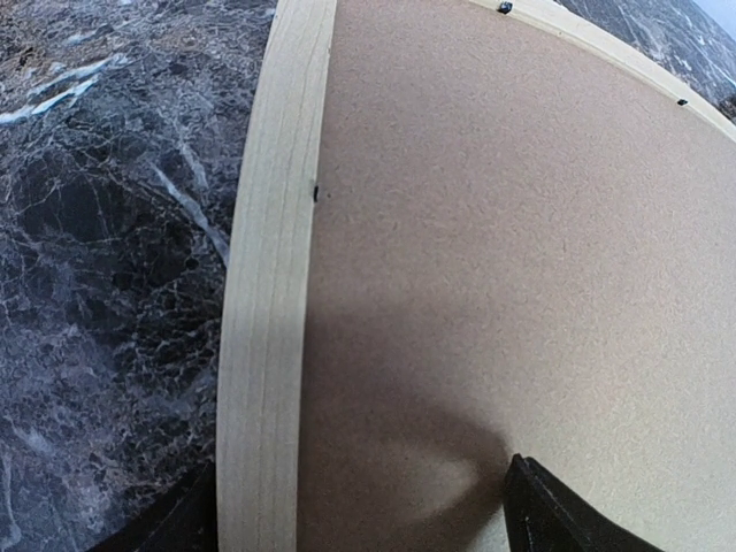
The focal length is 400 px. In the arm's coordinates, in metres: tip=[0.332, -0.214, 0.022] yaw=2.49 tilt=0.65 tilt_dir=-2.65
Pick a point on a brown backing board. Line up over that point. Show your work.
Brown backing board: at (522, 269)
Where the gripper would land: (364, 484)
Offset right in the image ≈ 0.051 m
Offset up in the image ≈ 0.058 m
Image right, in the arm's axes = (cos(yaw), sin(yaw)) = (cos(2.49), sin(2.49)) = (-0.795, 0.606)
Image up, in the arm's axes = (-sin(yaw), cos(yaw)) = (-0.606, -0.795)
Move = offset right × image right + offset up × image up = 0.051 × (-0.795, 0.606) + 0.058 × (-0.606, -0.795) = (-0.076, -0.015) m
New position = tip + move = (0.332, -0.214) + (-0.076, -0.015) = (0.256, -0.229) m
Length of the move = √((-0.076)² + (-0.015)²) = 0.077 m
Lined up already (within 0.02 m)? 0.077 ≥ 0.02, so no
